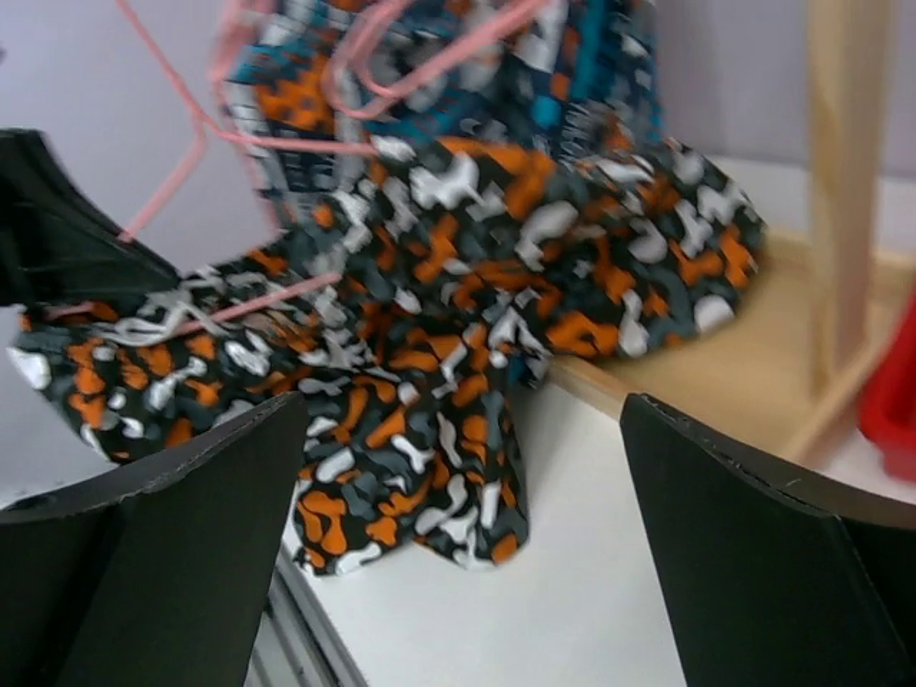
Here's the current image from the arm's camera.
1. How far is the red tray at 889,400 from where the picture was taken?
37.0 cm
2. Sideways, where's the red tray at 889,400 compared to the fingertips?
Right by 28.0 cm
